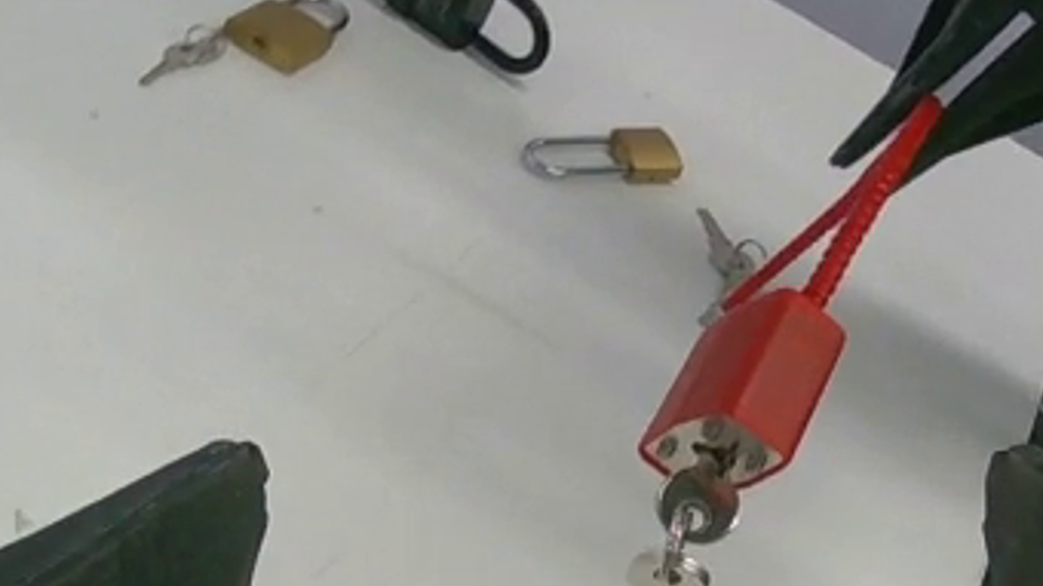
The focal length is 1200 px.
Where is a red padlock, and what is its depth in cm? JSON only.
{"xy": [734, 418], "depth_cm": 20.2}
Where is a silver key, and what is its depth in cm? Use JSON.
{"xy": [200, 44], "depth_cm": 51.4}
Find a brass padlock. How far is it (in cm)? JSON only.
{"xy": [283, 29], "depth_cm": 52.9}
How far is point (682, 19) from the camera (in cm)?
67.9
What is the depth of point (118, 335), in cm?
39.6
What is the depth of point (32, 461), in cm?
35.4
